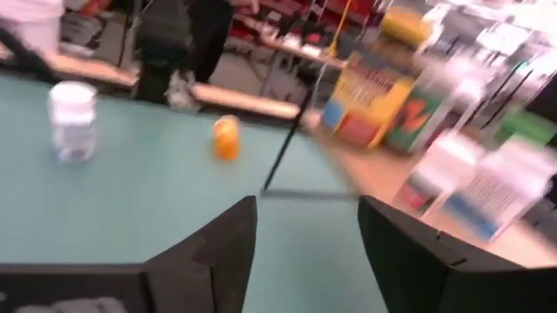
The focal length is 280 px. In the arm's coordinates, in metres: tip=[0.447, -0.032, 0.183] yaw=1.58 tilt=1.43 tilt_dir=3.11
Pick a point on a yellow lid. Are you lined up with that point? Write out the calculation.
Yellow lid: at (406, 27)
Spot straight below the gripper: below the image
Offset right in the image: about 0.077 m
Offset up in the image: about 0.183 m
Image right, in the arm's axes = (cos(yaw), sin(yaw)) = (cos(1.58), sin(1.58)) = (-0.009, 1.000)
Image up, in the arm's axes = (-sin(yaw), cos(yaw)) = (-1.000, -0.009)
Move = offset right * image right + offset up * image up = 0.077 * (-0.009, 1.000) + 0.183 * (-1.000, -0.009) = (-0.184, 0.075) m
Target = tip + move = (0.447, -0.032) + (-0.184, 0.075) = (0.263, 0.043) m
Distance to move = sqrt((-0.184)^2 + 0.075^2) = 0.199 m
Lined up (within 0.02 m)? 0.199 >= 0.02, so no
